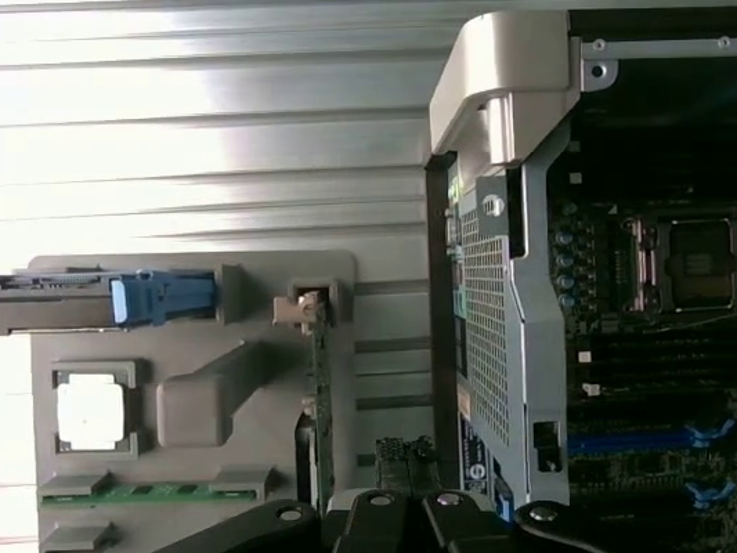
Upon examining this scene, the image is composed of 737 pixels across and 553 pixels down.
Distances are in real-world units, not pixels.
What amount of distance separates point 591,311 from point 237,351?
229mm

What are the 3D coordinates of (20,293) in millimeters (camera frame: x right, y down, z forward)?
(-140, 7, 220)

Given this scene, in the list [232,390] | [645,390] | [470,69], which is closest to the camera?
[470,69]

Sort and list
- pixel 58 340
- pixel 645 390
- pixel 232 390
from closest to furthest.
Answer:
pixel 232 390 < pixel 645 390 < pixel 58 340

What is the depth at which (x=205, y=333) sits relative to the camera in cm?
36.9

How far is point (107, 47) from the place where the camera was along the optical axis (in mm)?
376

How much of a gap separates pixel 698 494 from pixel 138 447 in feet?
1.218

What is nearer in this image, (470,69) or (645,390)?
(470,69)

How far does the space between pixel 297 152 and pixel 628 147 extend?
221 millimetres

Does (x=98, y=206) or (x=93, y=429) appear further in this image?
(x=98, y=206)

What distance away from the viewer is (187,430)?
23.0cm

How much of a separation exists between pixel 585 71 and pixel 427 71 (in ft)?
0.597

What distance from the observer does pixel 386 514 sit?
0.101m

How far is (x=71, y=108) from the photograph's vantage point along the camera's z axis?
0.377m

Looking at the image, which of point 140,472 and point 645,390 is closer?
point 645,390

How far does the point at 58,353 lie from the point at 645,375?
39.3cm

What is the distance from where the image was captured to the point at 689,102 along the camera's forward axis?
0.312 metres

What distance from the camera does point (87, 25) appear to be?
1.234ft

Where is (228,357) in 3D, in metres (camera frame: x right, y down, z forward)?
(-0.076, 0.044, 0.298)

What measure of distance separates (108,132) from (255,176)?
105mm

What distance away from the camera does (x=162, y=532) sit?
36.9 cm

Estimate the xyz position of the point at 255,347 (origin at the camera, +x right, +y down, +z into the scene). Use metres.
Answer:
(-0.073, 0.046, 0.352)

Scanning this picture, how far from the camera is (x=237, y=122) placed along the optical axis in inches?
14.82
